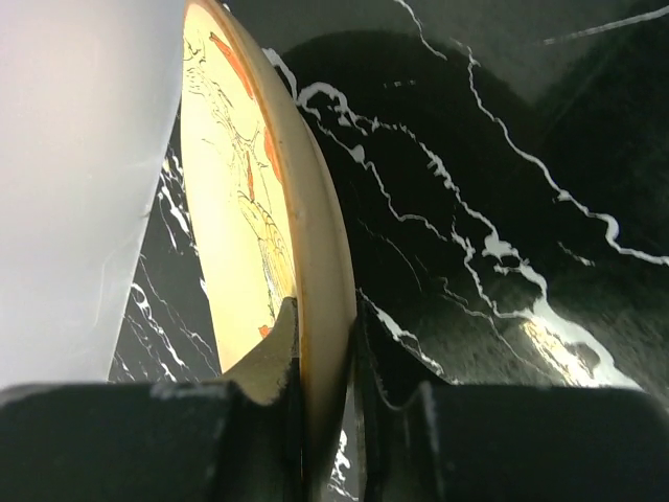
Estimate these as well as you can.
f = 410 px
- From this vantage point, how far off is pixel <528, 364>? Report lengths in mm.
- 155 millimetres
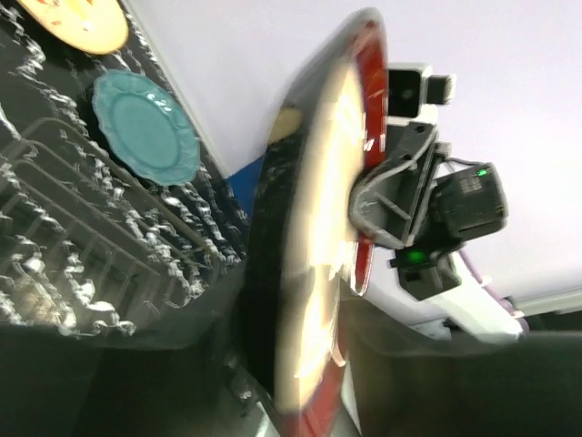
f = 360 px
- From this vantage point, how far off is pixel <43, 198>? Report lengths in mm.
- 414 millimetres
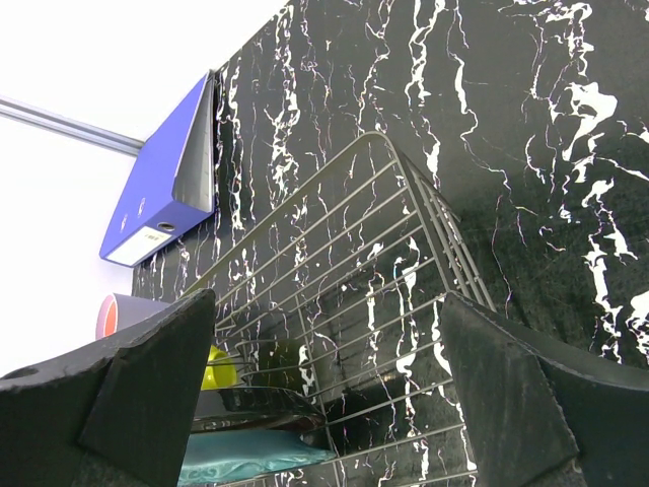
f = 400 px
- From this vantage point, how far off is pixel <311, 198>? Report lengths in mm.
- 473 millimetres
